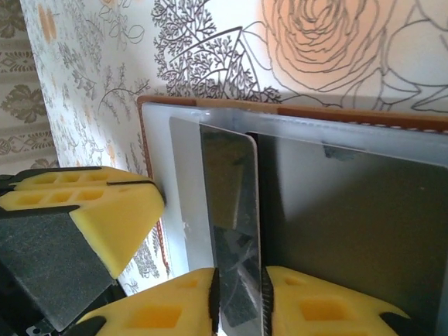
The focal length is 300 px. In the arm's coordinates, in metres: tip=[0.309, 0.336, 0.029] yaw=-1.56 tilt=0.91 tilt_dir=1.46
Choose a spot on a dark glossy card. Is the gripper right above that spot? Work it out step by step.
Dark glossy card: pixel (230, 197)
Where the gripper would land: (253, 274)
Offset right in the picture ~ -0.011 m
Offset up in the picture ~ 0.023 m
Picture right, in the arm's axes = (cos(yaw), sin(yaw)) = (cos(-1.56), sin(-1.56)) = (0.011, -1.000)
Picture up, in the arm's axes = (-sin(yaw), cos(yaw)) = (1.000, 0.011)
Move = offset right * picture right + offset up * picture up = -0.011 * (0.011, -1.000) + 0.023 * (1.000, 0.011) = (0.023, 0.011) m
Goal = tip + move = (0.309, 0.336) + (0.023, 0.011) = (0.332, 0.347) m
Distance to move = sqrt(0.023**2 + 0.011**2) = 0.025 m
Lined up (within 0.02 m)? 0.025 >= 0.02, so no
